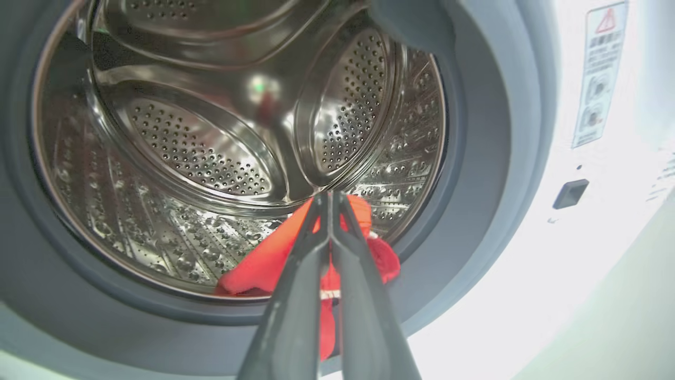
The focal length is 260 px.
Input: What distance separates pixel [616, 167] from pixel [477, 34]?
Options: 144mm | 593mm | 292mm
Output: 144mm
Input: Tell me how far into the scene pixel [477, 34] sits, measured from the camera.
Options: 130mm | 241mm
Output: 130mm
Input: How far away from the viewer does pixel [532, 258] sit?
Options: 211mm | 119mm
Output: 211mm
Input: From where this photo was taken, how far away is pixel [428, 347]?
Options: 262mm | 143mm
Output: 262mm
